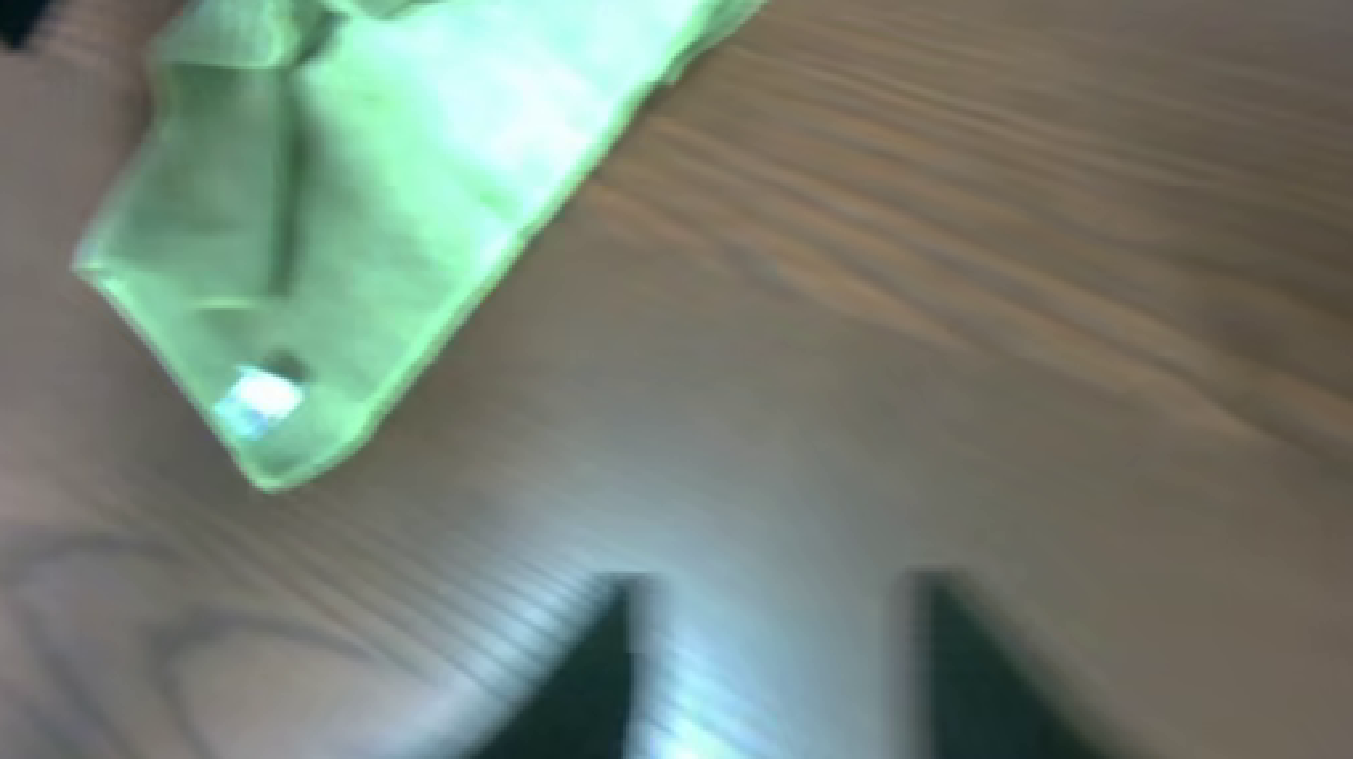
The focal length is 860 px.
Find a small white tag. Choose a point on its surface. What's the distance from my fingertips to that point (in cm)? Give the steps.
Where the fingertips would meet: pixel (767, 636), depth ≈ 9.5 cm
Small white tag: pixel (266, 394), depth ≈ 35.7 cm
Ahead = object depth - fingertip depth = 35.7 - 9.5 = 26.2 cm
Right of the fingertips ≈ -21.0 cm
Down from the fingertips ≈ -0.4 cm
Total distance = √(ahead² + right² + down²) = √(26.2² + (-21.0)² + (-0.4)²) = 33.6 cm
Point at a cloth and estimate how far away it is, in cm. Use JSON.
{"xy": [420, 49], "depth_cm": 35.0}
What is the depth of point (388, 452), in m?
0.342
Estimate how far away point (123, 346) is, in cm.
38.2
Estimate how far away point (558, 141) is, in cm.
34.8
